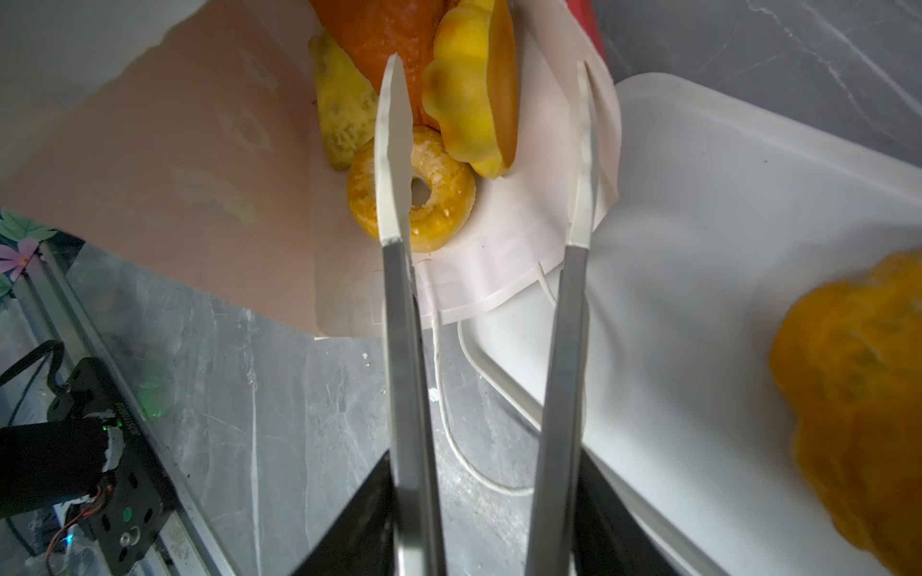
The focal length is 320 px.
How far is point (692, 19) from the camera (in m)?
0.230
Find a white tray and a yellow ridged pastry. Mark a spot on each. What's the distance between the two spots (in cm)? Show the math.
White tray: pixel (757, 209), depth ≈ 19.1 cm
Yellow ridged pastry: pixel (468, 77), depth ≈ 15.3 cm
Gap across the image ≈ 17.5 cm
Depth gap = 19.1 - 15.3 = 3.8 cm
Total distance = sqrt(gap across the image^2 + depth gap^2) = sqrt(17.5^2 + 3.8^2) = 17.9 cm
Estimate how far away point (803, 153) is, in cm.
18.9
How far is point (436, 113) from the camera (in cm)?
16.2
